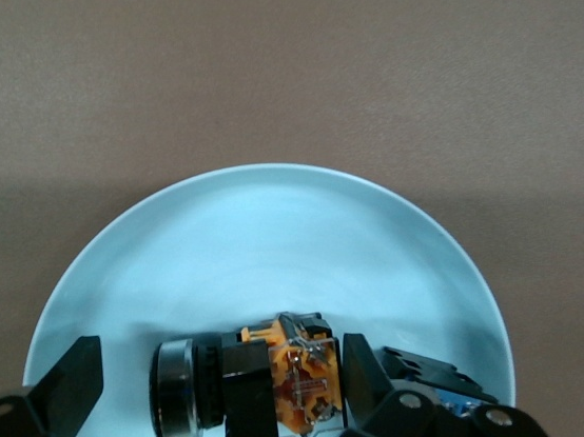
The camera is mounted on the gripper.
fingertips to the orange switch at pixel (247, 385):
0.037m.
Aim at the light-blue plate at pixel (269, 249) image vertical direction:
Up.
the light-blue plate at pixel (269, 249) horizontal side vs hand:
Right.
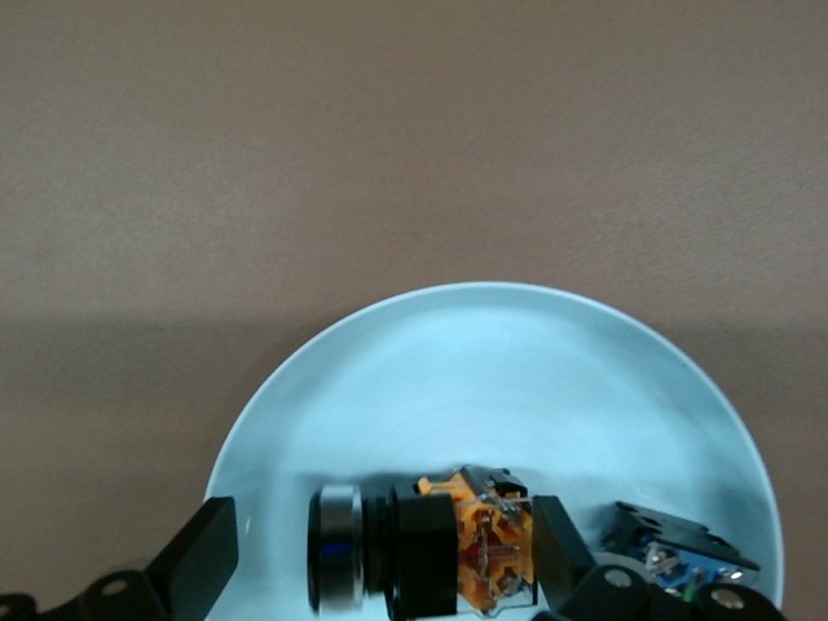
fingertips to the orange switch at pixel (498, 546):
0.041m.
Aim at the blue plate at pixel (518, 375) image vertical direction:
Up.
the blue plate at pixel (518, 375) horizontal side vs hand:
Right.
